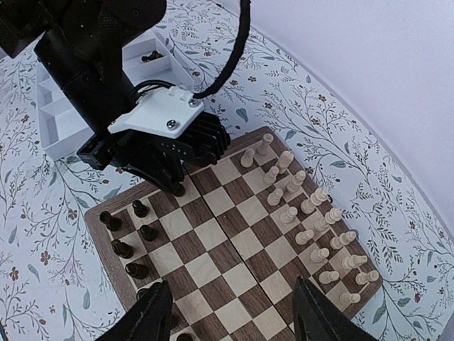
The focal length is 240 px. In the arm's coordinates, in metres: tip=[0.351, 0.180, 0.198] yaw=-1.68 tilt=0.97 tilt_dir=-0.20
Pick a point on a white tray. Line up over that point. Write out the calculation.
White tray: pixel (65, 120)
Going straight down, the gripper lands at: (211, 295)
Error right in the picture ~ -0.259 m
Error up in the picture ~ 0.251 m
Picture right, in the arm's axes = (cos(yaw), sin(yaw)) = (cos(-1.68), sin(-1.68)) = (-0.109, -0.994)
Picture up, in the arm's axes = (-sin(yaw), cos(yaw)) = (0.994, -0.109)
Move = error right * picture right + error up * picture up = -0.259 * (-0.109, -0.994) + 0.251 * (0.994, -0.109) = (0.278, 0.230) m
Goal = tip + move = (0.351, 0.180) + (0.278, 0.230) = (0.629, 0.410) m
Length of the move = sqrt(0.278**2 + 0.230**2) = 0.361 m
Lined up to begin with (within 0.02 m)? 0.361 >= 0.02, so no
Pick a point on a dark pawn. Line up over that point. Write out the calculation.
Dark pawn: pixel (120, 248)
Going straight down, the gripper lands at: (211, 295)
Error right in the picture ~ -0.093 m
Error up in the picture ~ 0.040 m
Picture right, in the arm's axes = (cos(yaw), sin(yaw)) = (cos(-1.68), sin(-1.68)) = (-0.109, -0.994)
Picture up, in the arm's axes = (-sin(yaw), cos(yaw)) = (0.994, -0.109)
Move = error right * picture right + error up * picture up = -0.093 * (-0.109, -0.994) + 0.040 * (0.994, -0.109) = (0.050, 0.088) m
Goal = tip + move = (0.351, 0.180) + (0.050, 0.088) = (0.401, 0.268) m
Length of the move = sqrt(0.050**2 + 0.088**2) = 0.101 m
Lined up to begin with (within 0.02 m)? 0.101 >= 0.02, so no
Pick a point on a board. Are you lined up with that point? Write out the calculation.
Board: pixel (230, 262)
Going straight down, the gripper lands at: (211, 295)
Error right in the picture ~ 0.022 m
Error up in the picture ~ 0.037 m
Picture right, in the arm's axes = (cos(yaw), sin(yaw)) = (cos(-1.68), sin(-1.68)) = (-0.109, -0.994)
Picture up, in the arm's axes = (-sin(yaw), cos(yaw)) = (0.994, -0.109)
Move = error right * picture right + error up * picture up = 0.022 * (-0.109, -0.994) + 0.037 * (0.994, -0.109) = (0.034, -0.026) m
Goal = tip + move = (0.351, 0.180) + (0.034, -0.026) = (0.385, 0.154) m
Length of the move = sqrt(0.034**2 + (-0.026)**2) = 0.043 m
Lined up (within 0.02 m)? 0.043 >= 0.02, so no
